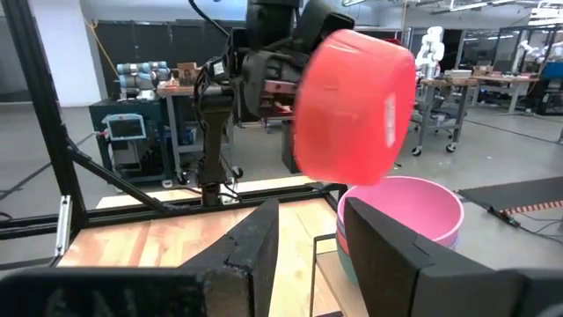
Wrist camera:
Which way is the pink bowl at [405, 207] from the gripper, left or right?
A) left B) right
B)
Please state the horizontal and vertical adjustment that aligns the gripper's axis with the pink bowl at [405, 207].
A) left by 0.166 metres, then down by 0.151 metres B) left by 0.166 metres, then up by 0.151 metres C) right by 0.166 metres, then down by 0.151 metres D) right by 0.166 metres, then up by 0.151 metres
C)
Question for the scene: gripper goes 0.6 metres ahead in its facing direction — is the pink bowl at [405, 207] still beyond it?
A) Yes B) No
B)
